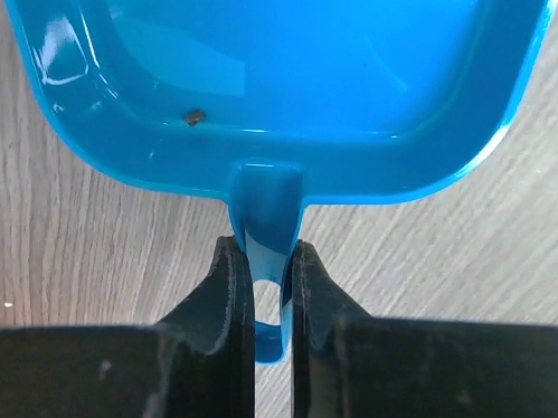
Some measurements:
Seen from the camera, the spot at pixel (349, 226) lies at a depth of 17.2 cm.
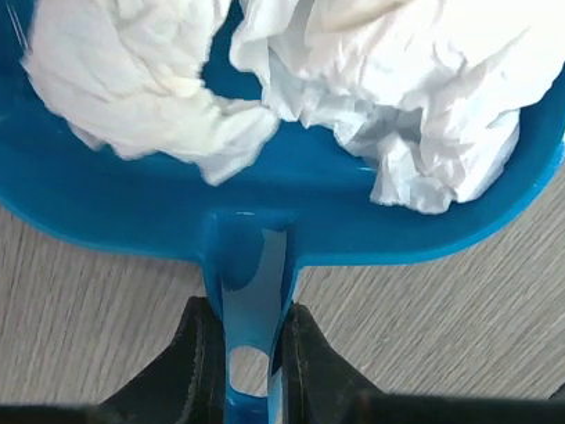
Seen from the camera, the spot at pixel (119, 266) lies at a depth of 14.9 cm.
